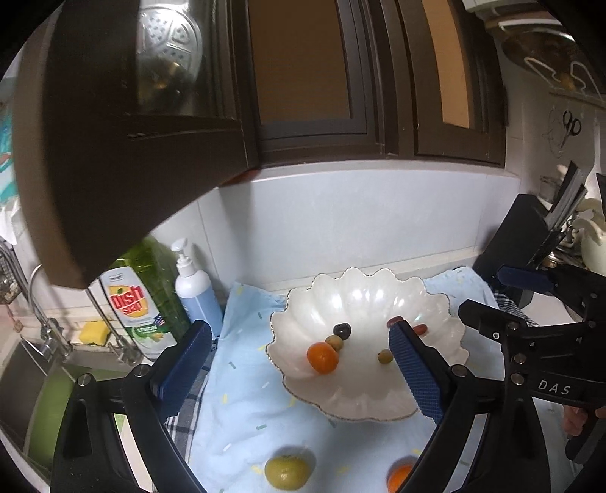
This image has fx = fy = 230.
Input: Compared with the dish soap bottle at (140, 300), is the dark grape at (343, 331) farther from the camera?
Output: yes
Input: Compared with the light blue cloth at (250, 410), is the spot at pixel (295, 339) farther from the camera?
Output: yes
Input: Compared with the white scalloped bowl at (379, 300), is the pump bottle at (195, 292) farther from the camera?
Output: no
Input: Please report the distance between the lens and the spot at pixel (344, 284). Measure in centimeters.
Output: roughly 41.0 centimeters
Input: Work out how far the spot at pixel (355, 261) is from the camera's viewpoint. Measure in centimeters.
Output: roughly 42.7 centimeters
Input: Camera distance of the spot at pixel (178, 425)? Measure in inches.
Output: roughly 8.9 inches
